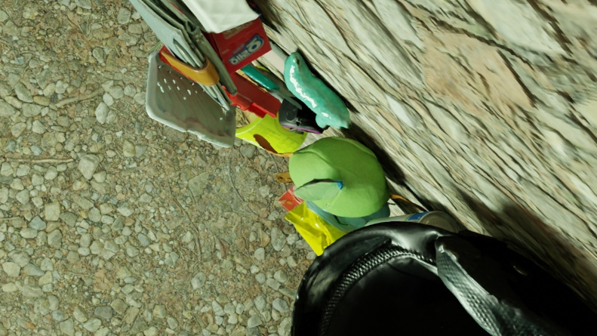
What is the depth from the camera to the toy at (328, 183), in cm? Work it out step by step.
Edge pixels: (255, 136), (422, 210)
Physical size parallel to the image plane ≈ 22.0 cm
Size in pixels = √((422 - 255)² + (210 - 136)²) = 183 px
Focal length ≈ 690 px
Distance = focal length × physical size / size in pixels = 690 × 22.0 / 183 = 83.0 cm
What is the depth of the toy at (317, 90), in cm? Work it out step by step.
Edge pixels: (288, 56), (347, 128)
Physical size parallel to the image plane ≈ 9.3 cm
Size in pixels = √((347 - 288)² + (128 - 56)²) = 93 px
Distance = focal length × physical size / size in pixels = 690 × 9.3 / 93 = 69.0 cm
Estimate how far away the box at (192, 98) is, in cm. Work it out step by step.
Edge pixels: (147, 80), (235, 130)
Physical size parallel to the image plane ≈ 12.3 cm
Size in pixels = √((235 - 147)² + (130 - 80)²) = 101 px
Distance = focal length × physical size / size in pixels = 690 × 12.3 / 101 = 84.0 cm
